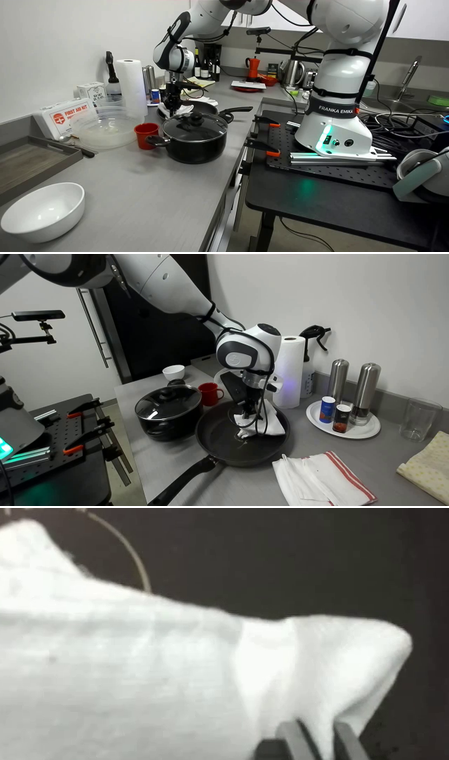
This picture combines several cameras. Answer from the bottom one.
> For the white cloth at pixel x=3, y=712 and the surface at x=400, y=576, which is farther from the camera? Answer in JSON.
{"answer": "surface at x=400, y=576"}
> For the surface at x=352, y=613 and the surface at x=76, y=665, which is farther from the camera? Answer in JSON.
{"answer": "surface at x=352, y=613"}
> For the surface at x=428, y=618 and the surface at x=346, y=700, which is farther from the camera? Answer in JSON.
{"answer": "surface at x=428, y=618"}
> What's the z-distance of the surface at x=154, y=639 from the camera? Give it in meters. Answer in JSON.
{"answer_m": 0.160}
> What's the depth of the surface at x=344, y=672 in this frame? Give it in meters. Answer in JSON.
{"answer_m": 0.165}
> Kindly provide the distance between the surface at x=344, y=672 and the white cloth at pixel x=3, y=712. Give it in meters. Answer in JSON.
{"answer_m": 0.090}
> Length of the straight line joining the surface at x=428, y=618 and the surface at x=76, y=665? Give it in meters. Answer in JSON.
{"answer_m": 0.109}
